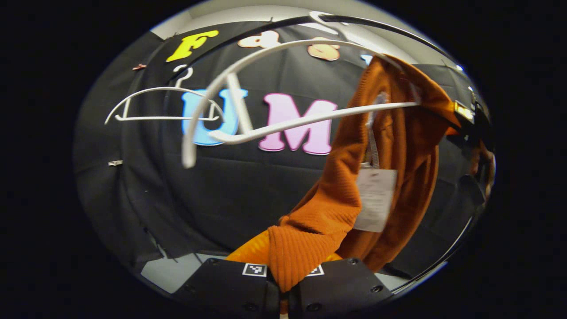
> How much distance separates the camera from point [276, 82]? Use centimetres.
It's 57 centimeters away.
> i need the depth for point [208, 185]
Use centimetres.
I'd estimate 63 centimeters.
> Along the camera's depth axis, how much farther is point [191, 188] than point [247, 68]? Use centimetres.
Just about 9 centimeters.
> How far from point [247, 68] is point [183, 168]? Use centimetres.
Straight line: 65 centimeters.
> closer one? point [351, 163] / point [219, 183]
Looks like point [351, 163].
